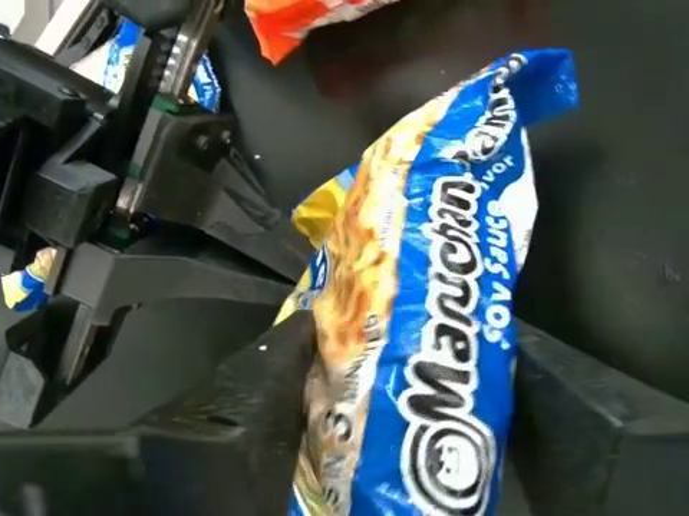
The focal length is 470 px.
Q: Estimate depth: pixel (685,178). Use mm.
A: I'd say 105 millimeters.
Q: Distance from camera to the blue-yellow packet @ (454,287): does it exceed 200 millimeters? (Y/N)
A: N
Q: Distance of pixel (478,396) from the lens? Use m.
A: 0.074 meters or so.
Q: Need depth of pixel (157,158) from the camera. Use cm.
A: Looks like 13.4 centimeters.
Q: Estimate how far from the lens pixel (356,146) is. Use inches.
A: Approximately 6.8 inches.
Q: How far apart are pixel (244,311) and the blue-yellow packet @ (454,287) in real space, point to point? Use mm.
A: Roughly 130 millimeters.
